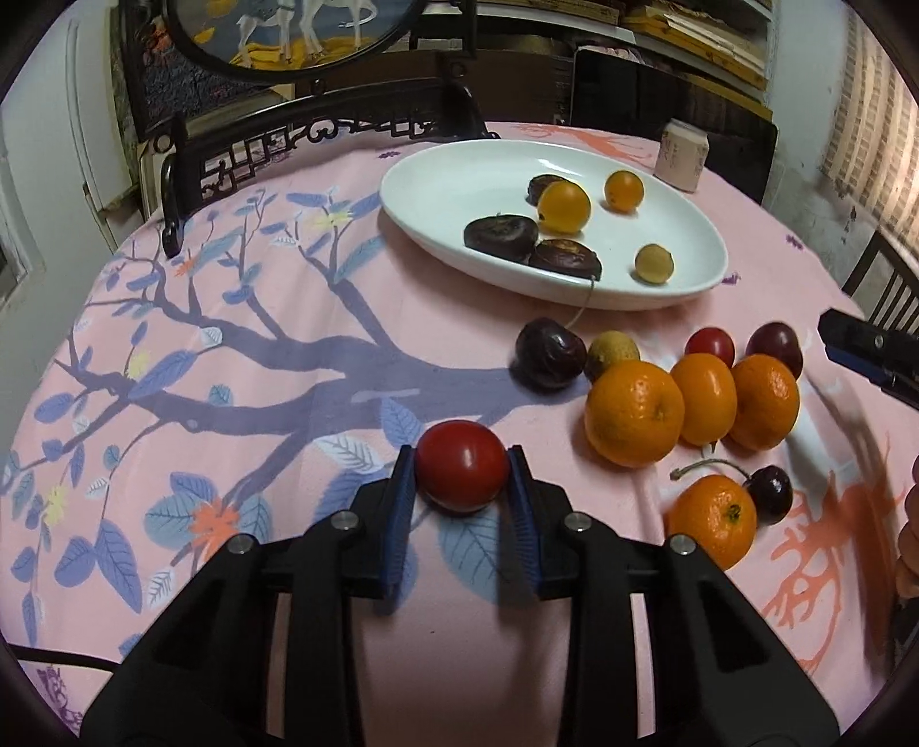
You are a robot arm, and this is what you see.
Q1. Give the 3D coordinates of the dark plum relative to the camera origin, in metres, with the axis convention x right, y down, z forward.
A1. (0.036, -0.004, 0.136)

